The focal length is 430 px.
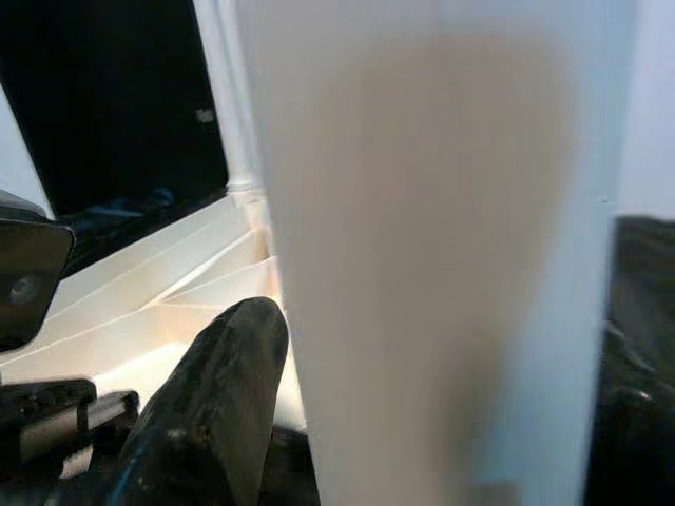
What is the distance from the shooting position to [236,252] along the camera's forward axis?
54.2cm

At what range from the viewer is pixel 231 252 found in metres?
0.539

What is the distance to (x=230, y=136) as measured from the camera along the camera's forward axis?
728 millimetres

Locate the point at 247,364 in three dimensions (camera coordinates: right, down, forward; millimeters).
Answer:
(-15, 20, 71)

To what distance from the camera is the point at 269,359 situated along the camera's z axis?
7.8cm

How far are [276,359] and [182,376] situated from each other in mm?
19

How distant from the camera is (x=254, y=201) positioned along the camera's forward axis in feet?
2.435

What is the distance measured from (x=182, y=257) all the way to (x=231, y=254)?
0.192 ft

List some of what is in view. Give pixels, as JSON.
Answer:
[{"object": "leg", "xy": [432, 211]}]

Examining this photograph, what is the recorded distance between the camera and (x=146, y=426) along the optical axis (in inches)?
2.40

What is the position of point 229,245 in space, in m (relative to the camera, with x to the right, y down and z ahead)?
(-0.142, -0.002, 0.564)

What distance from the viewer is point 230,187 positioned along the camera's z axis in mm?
747

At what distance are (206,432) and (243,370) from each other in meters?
0.013

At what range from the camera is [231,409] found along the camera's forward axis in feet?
0.209
